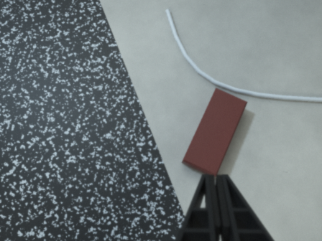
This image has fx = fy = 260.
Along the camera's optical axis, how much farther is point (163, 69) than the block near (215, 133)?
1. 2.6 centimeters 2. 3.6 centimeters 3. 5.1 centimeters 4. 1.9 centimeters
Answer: 2. 3.6 centimeters
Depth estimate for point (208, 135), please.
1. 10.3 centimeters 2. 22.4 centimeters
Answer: 2. 22.4 centimeters
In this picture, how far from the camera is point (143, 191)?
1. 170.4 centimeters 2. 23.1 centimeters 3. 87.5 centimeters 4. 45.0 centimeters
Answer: 2. 23.1 centimeters
